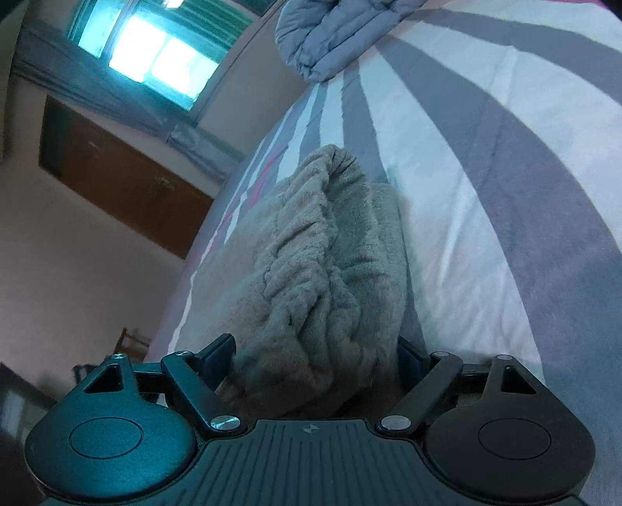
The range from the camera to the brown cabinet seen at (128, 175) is 185 cm.
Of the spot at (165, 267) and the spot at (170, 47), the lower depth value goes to the spot at (170, 47).
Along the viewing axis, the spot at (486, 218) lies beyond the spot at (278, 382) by 2 cm.
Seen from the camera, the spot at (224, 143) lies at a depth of 168 cm.
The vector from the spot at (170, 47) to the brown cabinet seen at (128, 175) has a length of 104 cm.
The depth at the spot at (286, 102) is 147 cm.
